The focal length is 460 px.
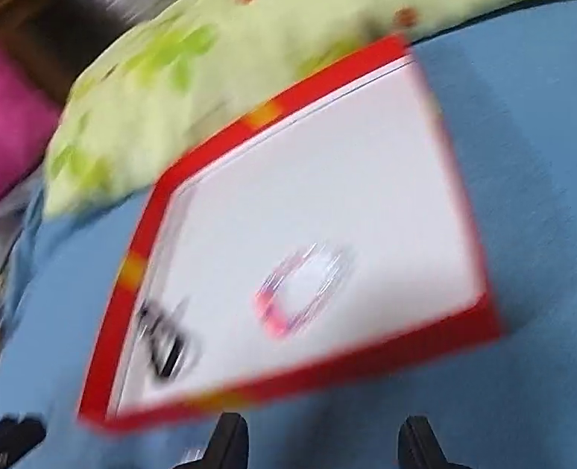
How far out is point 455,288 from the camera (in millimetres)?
196

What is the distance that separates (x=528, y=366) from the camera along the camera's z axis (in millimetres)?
156

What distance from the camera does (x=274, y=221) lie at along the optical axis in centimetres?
31.3

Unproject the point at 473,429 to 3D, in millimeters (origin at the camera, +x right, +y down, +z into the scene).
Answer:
(71, 73, 153)

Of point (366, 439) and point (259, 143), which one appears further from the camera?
point (259, 143)

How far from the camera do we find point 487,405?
0.512 feet

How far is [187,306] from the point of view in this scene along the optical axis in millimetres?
316

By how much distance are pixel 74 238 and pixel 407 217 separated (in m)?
0.559

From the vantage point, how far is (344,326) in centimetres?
22.0

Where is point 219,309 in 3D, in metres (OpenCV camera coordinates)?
(-0.044, 0.047, 0.289)

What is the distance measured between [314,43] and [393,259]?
0.233 meters

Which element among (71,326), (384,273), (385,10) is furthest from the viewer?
(71,326)

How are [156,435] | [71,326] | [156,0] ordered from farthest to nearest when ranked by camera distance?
[156,0] → [71,326] → [156,435]

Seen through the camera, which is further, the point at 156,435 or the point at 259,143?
the point at 259,143

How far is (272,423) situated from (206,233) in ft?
0.620

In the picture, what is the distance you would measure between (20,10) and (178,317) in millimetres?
1027

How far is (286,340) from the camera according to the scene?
23.7 centimetres

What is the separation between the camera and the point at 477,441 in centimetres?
14.9

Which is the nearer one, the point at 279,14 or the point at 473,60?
the point at 473,60

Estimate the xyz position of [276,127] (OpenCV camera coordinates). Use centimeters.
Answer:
(-1.1, -9.5, 40.0)

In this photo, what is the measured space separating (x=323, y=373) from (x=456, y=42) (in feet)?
0.964

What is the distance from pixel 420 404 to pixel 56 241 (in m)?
0.674

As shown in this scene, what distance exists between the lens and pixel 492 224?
211mm
